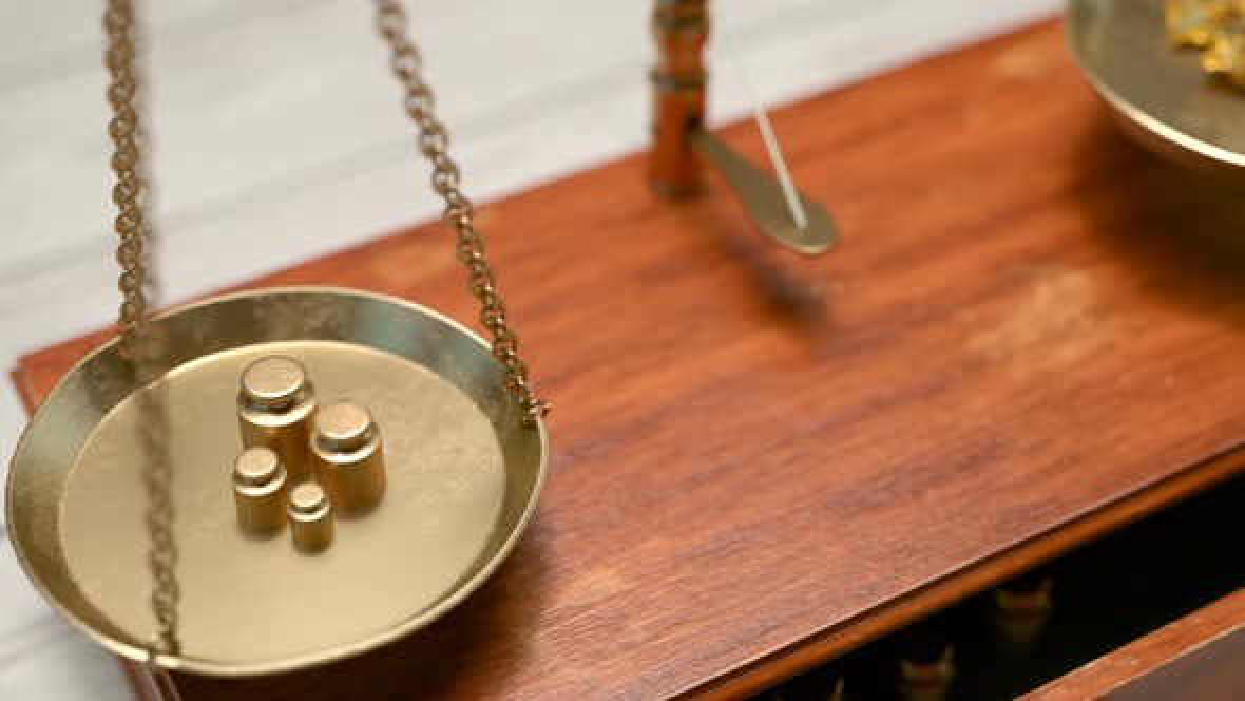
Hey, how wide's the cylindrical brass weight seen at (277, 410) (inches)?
0.5 inches
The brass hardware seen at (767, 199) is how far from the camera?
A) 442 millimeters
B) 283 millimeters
A
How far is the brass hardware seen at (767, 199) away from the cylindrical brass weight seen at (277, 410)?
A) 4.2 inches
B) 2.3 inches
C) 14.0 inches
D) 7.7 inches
A
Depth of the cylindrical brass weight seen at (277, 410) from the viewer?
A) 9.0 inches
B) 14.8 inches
B
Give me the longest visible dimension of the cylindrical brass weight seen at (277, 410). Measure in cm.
1.8 centimeters
